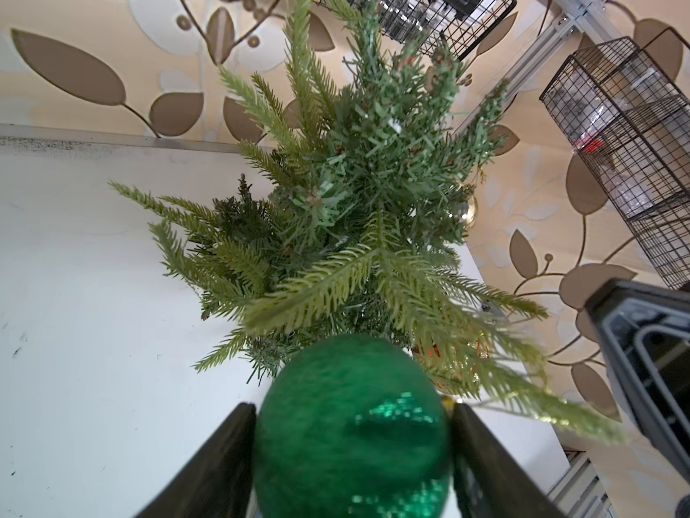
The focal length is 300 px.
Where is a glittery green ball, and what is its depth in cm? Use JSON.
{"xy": [353, 427], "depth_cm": 7.4}
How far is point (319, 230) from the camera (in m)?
0.15
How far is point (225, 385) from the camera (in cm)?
38.2
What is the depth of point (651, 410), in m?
0.12
